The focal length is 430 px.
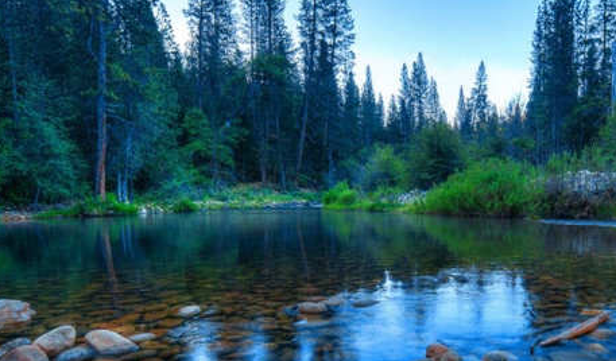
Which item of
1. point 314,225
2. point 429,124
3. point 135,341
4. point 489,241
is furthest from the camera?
point 429,124

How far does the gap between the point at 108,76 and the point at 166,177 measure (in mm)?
7993

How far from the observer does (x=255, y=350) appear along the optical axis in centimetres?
300

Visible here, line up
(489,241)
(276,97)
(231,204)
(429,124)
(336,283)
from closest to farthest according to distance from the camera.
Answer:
(336,283) → (489,241) → (429,124) → (231,204) → (276,97)

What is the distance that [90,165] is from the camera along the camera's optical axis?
28.5 meters

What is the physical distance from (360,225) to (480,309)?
10803mm

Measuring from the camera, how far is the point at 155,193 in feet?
95.3

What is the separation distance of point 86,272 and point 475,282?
530 centimetres

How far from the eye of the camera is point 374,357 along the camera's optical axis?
109 inches

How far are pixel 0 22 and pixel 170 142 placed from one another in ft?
35.3

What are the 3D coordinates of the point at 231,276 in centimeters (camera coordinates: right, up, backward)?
(-99, -131, -585)

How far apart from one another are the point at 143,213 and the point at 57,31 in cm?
1063

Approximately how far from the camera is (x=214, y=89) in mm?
41391

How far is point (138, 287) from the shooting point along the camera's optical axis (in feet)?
17.4

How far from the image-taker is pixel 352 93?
5281cm

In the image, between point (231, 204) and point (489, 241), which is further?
point (231, 204)

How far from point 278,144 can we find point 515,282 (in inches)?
1412

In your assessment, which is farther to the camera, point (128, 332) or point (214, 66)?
point (214, 66)

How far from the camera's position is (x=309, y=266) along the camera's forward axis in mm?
6574

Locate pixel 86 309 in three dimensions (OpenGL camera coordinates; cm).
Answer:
(-209, -126, -435)

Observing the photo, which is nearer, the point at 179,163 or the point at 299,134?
the point at 179,163

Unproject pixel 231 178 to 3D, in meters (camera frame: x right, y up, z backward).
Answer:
(-6.47, 0.05, -39.11)

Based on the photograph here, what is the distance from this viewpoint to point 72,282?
572 centimetres
